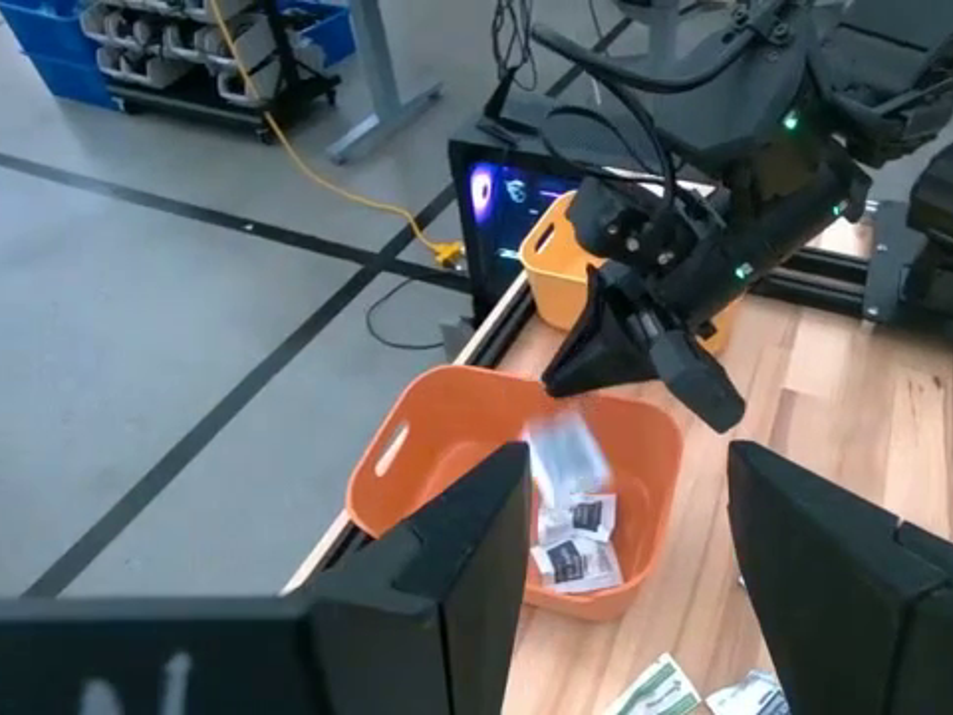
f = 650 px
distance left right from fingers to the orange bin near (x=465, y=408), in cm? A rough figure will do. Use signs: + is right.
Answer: -10
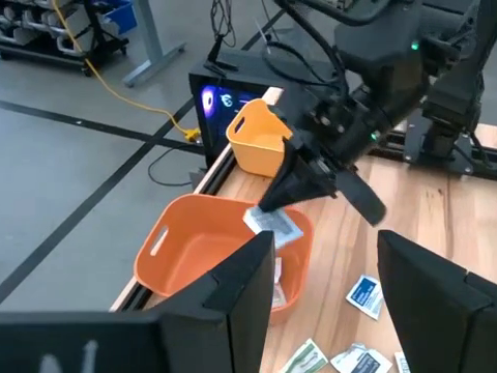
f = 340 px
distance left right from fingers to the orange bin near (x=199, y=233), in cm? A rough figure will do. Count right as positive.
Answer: -16
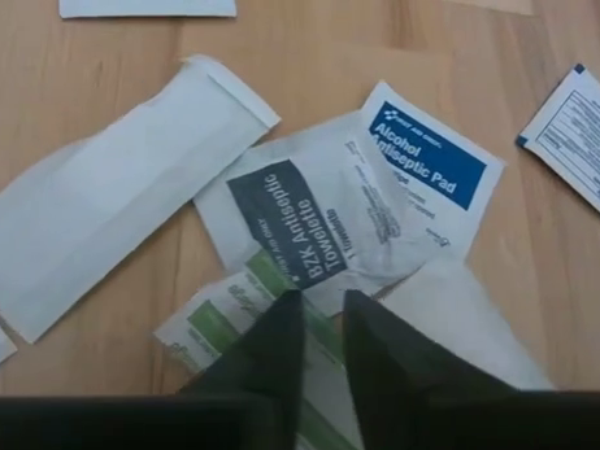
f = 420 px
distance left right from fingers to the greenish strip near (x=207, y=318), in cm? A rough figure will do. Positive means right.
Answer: -3
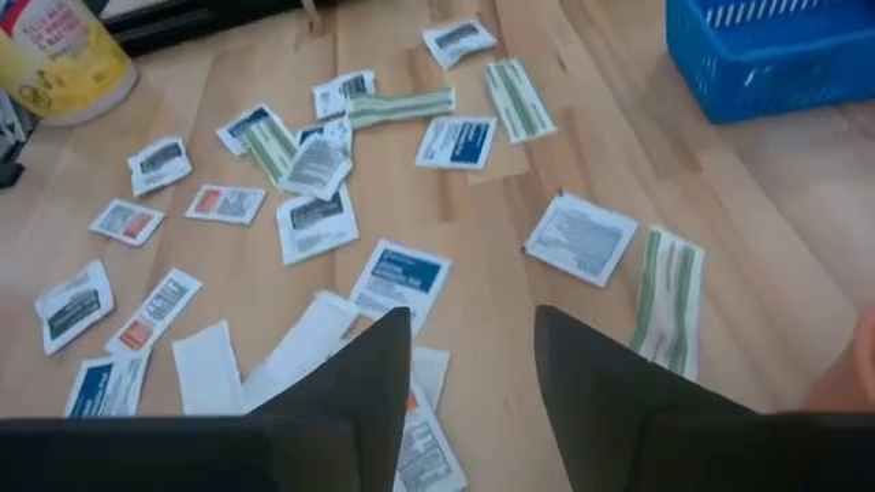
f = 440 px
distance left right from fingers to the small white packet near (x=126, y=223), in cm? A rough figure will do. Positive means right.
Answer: -25
